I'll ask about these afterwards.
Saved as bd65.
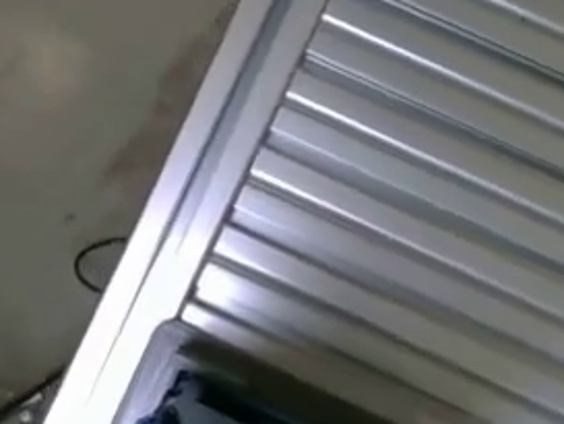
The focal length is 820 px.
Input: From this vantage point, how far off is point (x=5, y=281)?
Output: 119.5 centimetres.
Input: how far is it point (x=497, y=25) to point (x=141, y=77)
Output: 90.7 centimetres.
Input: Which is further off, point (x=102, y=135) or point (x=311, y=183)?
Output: Point (x=102, y=135).
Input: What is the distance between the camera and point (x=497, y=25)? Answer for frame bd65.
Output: 39.5 centimetres.
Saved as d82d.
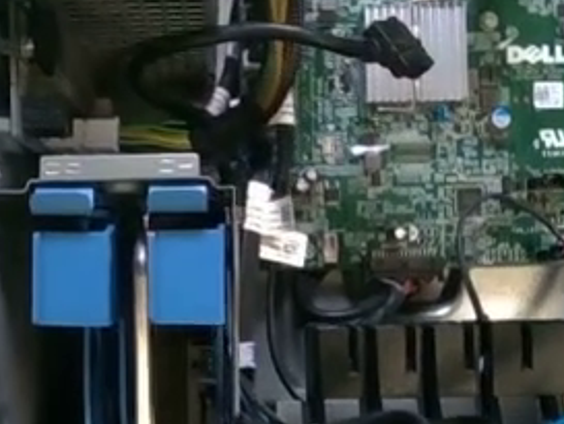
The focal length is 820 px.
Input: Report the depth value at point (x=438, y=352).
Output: 29.2 centimetres.
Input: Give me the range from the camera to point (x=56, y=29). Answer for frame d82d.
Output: 25.8 centimetres.
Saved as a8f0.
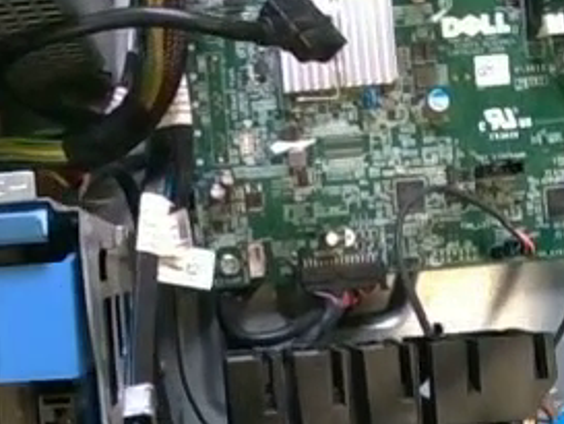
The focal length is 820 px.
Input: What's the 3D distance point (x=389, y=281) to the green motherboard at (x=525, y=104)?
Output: 8.7 centimetres.
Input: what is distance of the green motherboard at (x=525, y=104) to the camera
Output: 33.5 centimetres.
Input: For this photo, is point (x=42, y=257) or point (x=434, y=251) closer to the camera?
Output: Point (x=42, y=257).
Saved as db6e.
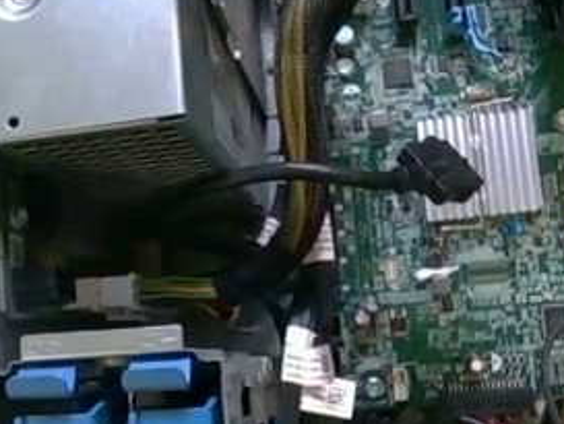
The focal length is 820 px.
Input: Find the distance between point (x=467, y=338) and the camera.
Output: 33.0 centimetres.
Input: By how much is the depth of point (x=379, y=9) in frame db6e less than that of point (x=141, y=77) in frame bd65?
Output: 88.2 centimetres.
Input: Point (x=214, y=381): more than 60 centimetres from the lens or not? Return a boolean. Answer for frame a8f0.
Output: False
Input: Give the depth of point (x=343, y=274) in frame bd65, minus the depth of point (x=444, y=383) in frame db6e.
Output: 5.3 centimetres.
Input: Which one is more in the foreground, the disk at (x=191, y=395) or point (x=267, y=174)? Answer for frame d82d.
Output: The disk at (x=191, y=395).
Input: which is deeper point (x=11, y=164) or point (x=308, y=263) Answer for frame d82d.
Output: Point (x=308, y=263).
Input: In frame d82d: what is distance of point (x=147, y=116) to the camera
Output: 36.0 centimetres.
